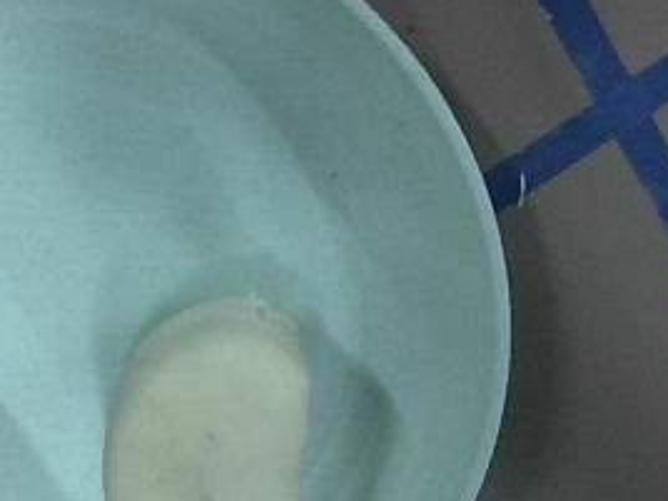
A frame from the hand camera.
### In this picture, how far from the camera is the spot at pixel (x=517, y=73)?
0.263 m

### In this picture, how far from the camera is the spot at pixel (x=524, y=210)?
0.271 m

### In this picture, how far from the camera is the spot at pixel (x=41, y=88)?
0.253 m

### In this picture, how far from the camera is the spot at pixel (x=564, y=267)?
0.275 m

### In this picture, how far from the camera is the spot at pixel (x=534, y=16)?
0.260 m

